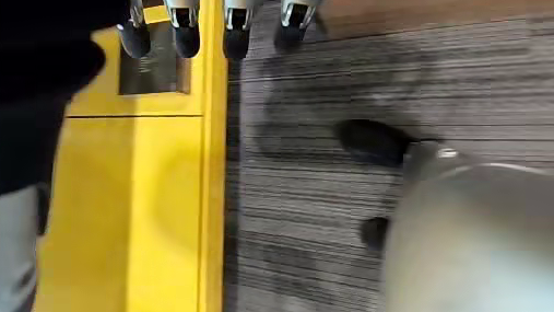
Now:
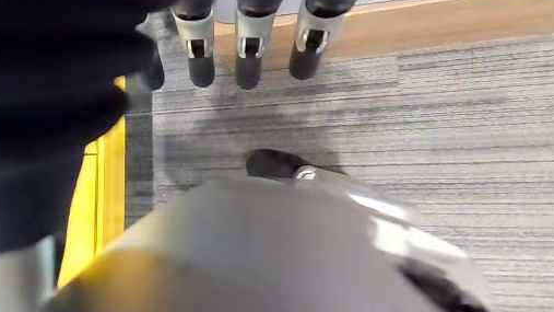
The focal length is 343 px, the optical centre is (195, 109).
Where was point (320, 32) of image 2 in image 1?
on the gripper
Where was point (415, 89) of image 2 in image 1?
out of view
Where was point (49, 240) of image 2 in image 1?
on the gripper
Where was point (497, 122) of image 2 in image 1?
out of view
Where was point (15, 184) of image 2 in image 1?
on the gripper
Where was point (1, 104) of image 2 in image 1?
on the gripper
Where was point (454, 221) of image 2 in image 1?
out of view
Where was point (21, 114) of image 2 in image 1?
on the gripper
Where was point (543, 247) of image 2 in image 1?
out of view
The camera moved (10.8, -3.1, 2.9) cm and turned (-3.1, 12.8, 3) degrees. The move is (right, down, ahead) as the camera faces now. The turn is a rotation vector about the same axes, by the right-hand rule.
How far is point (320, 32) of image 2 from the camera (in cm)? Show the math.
In image 1: it moves with the camera, so can't triangulate
Estimated depth ~ 13.2 cm
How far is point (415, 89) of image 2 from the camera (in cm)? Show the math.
In image 1: out of view, so can't triangulate
Estimated depth ~ 53.7 cm
